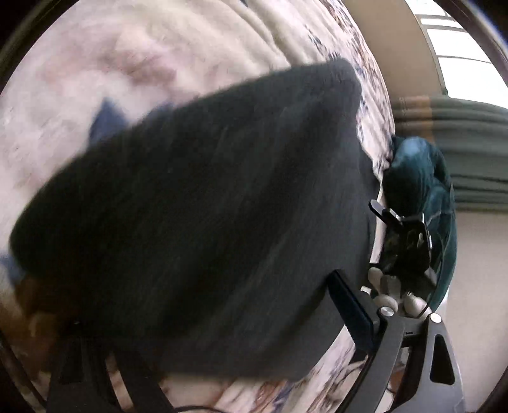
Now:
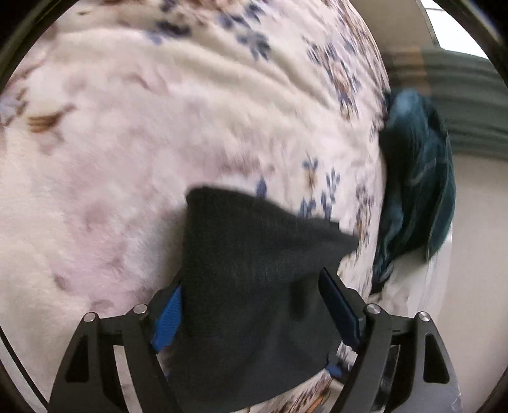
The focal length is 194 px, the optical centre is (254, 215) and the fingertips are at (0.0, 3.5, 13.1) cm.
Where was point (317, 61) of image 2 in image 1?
[320, 53]
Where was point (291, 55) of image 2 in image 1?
[280, 17]
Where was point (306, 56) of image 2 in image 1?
[303, 35]
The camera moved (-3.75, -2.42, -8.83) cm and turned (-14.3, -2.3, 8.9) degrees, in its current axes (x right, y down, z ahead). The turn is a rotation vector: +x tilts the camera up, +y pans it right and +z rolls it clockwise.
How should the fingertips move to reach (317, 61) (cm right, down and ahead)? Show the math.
Match in image 1: (320, 53)
Lens distortion: too large to triangulate
Depth by eye ≈ 18.6 cm
Right of the camera ≈ 8.4 cm
Down from the camera ≈ -20.4 cm
Offset = (right, down, depth) - fingertips = (8.4, -20.4, 18.6) - (0.0, 3.5, 13.1) = (8.4, -23.9, 5.5) cm
Between the fingers? no
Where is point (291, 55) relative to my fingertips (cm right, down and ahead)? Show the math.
Match in image 1: (280, 17)
Lens distortion: too large to triangulate
Depth by eye ≈ 14.8 cm
Right of the camera ≈ 3.9 cm
Down from the camera ≈ -16.8 cm
Offset = (right, down, depth) - fingertips = (3.9, -16.8, 14.8) - (0.0, 3.5, 13.1) = (3.9, -20.3, 1.7) cm
Between the fingers? no
